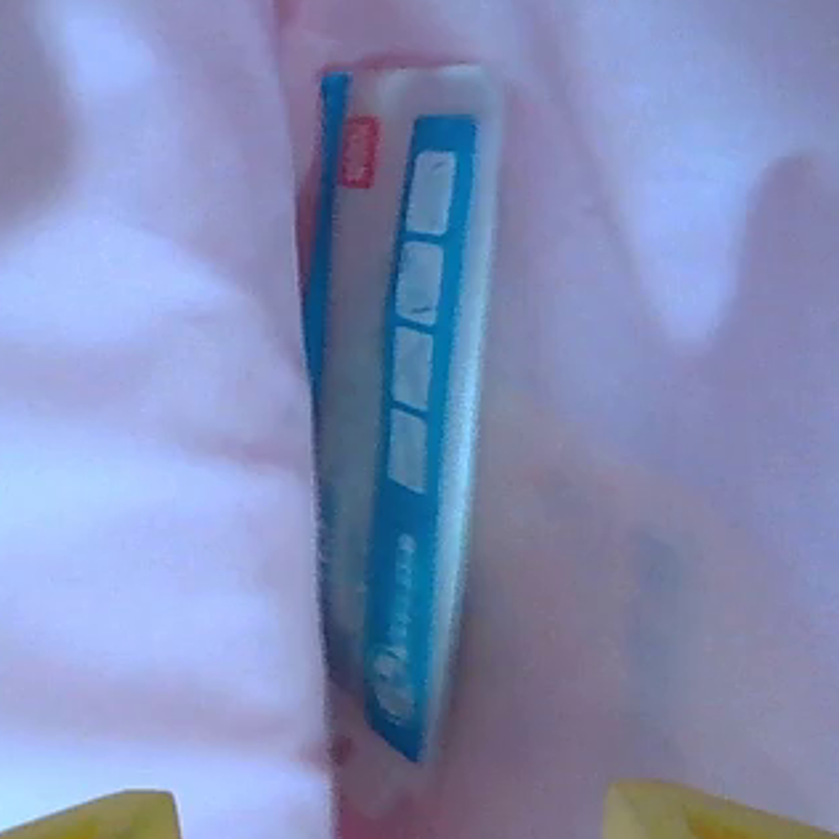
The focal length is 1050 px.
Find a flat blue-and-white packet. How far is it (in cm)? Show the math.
Position in the image: (399, 444)
Opposite edges: (363, 746), (415, 68)
Span in pixels = sqrt((415 - 363)**2 + (746 - 68)**2) = 680 px
True span ~ 17.1 cm
Depth = focal length * true span / span in pixels = 1050 * 17.1 / 680 = 26.4 cm
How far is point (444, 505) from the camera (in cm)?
24.1
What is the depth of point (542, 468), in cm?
22.0
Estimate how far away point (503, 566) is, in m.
0.233
